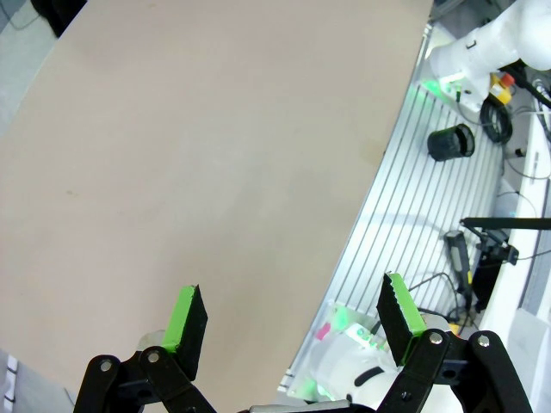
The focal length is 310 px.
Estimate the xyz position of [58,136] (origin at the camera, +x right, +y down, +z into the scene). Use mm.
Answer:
(-342, -118, 399)

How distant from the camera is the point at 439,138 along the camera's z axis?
2.237ft

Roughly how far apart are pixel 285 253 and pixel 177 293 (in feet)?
0.585

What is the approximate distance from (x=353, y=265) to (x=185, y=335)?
0.605 meters

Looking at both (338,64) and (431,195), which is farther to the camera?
(431,195)

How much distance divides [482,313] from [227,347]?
705 mm

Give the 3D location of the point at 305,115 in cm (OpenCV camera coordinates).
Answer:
(4.9, -15.7, 49.6)

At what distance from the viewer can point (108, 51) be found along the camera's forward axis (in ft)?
1.366

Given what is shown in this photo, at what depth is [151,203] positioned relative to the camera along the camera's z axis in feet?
1.439

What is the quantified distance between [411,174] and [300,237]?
39.2 centimetres

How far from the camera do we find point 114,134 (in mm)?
423

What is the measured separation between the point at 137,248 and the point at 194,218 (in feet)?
0.322

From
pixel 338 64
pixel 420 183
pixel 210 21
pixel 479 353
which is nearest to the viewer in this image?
pixel 479 353

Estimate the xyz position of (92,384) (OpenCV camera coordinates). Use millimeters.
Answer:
(-57, 54, 76)

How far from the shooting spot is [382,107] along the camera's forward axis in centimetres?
53.3

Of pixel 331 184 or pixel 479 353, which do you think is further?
pixel 331 184

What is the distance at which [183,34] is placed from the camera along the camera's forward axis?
447 mm

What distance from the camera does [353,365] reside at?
53.3 cm

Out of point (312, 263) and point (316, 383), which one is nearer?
point (312, 263)

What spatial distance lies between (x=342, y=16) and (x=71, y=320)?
725 mm

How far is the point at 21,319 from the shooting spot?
0.378 m

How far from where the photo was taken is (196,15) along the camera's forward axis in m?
0.451

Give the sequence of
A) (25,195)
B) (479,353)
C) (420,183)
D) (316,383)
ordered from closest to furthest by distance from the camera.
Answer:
1. (479,353)
2. (25,195)
3. (316,383)
4. (420,183)
